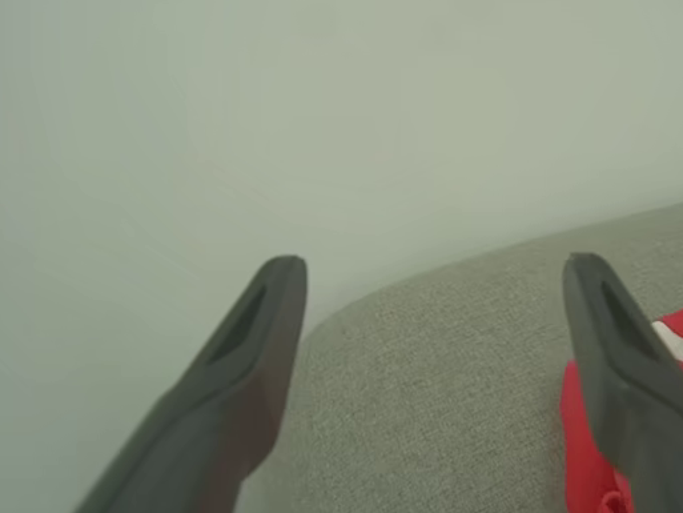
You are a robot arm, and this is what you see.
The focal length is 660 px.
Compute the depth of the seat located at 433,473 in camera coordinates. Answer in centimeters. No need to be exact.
About 27 centimeters.

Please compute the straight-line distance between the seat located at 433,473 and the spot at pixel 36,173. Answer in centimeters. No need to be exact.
About 29 centimeters.

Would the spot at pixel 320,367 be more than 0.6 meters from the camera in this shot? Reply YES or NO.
NO.

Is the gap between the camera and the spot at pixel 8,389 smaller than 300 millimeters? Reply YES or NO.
NO.

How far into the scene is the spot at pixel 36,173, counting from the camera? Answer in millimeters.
About 407 millimeters.

